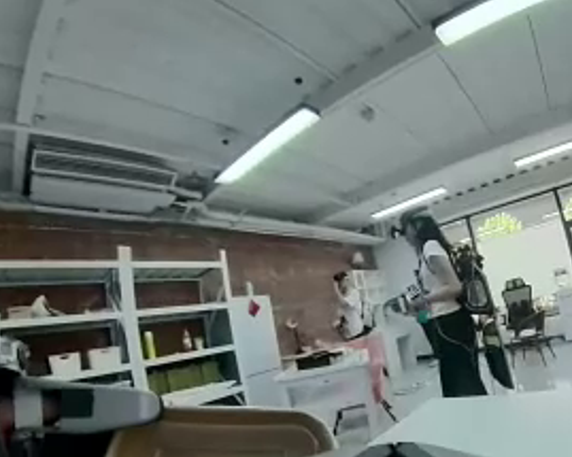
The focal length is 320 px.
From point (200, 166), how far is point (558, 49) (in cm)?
354.0

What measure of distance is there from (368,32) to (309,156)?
167.8 centimetres

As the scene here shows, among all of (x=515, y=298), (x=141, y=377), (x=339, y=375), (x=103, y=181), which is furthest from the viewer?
(x=515, y=298)

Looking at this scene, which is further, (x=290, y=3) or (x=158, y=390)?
(x=158, y=390)

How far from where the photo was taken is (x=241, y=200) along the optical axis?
453.5 cm

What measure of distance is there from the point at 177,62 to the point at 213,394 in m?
2.663

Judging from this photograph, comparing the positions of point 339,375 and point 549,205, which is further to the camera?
point 549,205

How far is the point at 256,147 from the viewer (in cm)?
268.3

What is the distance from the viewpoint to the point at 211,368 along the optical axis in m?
3.217

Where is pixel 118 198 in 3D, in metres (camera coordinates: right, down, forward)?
(-1.684, -0.326, 3.316)

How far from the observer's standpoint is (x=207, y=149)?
10.917 feet

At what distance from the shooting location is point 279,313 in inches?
175.26

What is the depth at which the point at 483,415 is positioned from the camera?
53.5cm

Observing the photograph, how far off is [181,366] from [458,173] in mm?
4214

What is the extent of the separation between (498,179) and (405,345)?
325.3 centimetres

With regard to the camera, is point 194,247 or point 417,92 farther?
point 194,247

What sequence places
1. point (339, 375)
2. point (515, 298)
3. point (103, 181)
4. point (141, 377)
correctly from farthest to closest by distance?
1. point (515, 298)
2. point (103, 181)
3. point (141, 377)
4. point (339, 375)

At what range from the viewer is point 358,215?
508.2 cm

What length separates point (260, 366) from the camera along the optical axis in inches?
131.18

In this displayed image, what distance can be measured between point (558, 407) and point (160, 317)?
3.570 meters

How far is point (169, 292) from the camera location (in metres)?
3.703

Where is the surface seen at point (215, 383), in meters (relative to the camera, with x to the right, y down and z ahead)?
(-0.787, 1.542, 3.166)

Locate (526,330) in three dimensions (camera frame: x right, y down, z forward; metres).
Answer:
(3.048, 1.261, 3.211)
